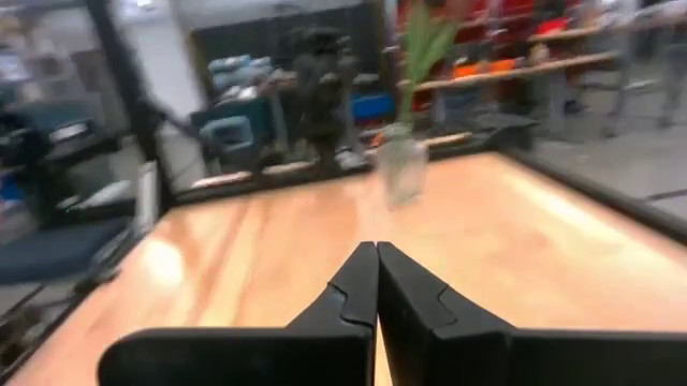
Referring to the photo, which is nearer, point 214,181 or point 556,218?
point 556,218

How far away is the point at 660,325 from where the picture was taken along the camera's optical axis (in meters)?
0.288

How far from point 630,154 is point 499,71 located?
1.260 meters

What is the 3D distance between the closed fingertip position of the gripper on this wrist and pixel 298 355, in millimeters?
76

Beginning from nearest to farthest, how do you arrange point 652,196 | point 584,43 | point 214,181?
point 214,181 < point 652,196 < point 584,43

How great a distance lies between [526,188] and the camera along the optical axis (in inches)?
22.51

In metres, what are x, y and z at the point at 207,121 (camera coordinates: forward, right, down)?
(2.683, -1.067, -0.573)

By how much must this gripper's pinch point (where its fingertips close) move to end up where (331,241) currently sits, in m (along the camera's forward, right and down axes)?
(0.402, -0.031, 0.050)

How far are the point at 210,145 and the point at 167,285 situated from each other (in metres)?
0.342

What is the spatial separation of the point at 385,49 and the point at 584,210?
434.0 centimetres

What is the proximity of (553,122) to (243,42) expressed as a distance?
3.756 meters

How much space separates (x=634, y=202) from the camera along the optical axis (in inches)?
17.40

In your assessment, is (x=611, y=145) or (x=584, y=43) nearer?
(x=611, y=145)

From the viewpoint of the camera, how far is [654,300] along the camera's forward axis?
1.025 feet

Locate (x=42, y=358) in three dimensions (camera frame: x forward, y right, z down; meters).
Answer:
(0.372, -0.327, 0.177)

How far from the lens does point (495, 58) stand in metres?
3.493

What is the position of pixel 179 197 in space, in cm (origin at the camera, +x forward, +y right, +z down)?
(76.7, -36.8, 0.5)

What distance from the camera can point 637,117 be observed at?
372.0cm

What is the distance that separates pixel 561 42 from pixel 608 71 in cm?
62.7

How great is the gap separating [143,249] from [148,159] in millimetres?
220

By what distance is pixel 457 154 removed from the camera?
30.72 inches

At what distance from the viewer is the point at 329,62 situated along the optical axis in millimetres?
582

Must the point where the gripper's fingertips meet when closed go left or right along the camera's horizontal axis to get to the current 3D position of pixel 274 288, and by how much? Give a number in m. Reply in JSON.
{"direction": "left", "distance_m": 0.097}

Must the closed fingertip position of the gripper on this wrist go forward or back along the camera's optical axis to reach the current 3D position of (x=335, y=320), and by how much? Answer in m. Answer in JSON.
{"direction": "back", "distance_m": 0.050}

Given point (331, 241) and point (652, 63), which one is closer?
point (331, 241)

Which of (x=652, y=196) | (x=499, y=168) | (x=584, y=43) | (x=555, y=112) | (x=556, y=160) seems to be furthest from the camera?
(x=555, y=112)

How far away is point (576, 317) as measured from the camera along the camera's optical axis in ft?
1.014
